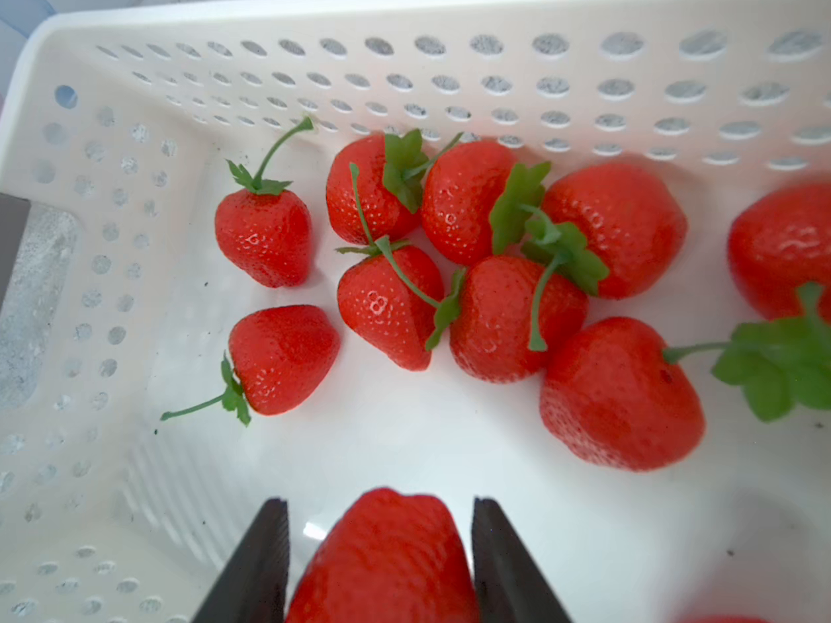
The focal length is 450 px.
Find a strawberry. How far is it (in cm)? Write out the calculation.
Position in the image: (386, 598)
Opposite edges: (302, 577), (470, 577)
Apparent size = 470 - 302 = 168 px
Actual size ~ 2.7 cm
Distance = focal length * actual size / apparent size = 450 * 2.7 / 168 = 7.2 cm
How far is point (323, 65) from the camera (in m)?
0.144
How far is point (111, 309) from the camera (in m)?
0.210
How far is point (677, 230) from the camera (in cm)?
13.1
